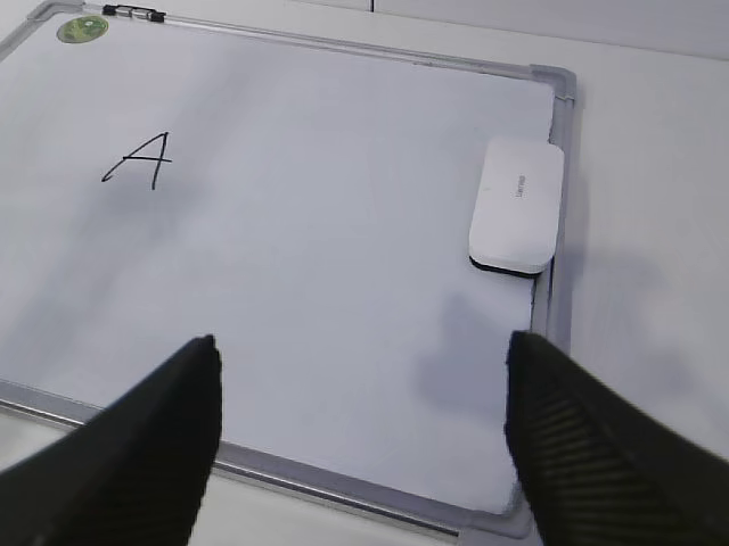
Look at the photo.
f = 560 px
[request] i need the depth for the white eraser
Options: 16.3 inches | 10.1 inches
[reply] 16.3 inches
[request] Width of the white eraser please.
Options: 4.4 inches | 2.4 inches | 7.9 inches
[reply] 2.4 inches
